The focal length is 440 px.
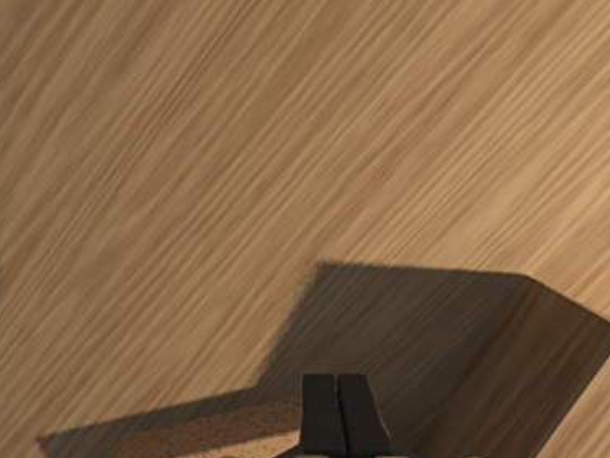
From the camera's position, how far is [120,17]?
0.19 metres

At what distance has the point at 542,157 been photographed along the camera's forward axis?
0.19m

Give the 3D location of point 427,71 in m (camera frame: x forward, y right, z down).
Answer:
(0.190, 0.052, -0.066)

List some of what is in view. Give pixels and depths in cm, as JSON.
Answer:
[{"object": "block", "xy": [574, 421], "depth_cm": 14.1}]

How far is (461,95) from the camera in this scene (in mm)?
191

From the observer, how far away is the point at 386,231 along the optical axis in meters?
0.20

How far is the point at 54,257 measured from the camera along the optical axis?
207 mm

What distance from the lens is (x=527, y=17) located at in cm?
18.5

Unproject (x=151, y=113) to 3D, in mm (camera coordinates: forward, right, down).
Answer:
(195, -67, -50)

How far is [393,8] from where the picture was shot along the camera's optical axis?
186 millimetres

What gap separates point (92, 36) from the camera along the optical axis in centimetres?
19.0

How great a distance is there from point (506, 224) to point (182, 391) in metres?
0.18

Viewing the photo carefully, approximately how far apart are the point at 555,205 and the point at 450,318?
0.07 m
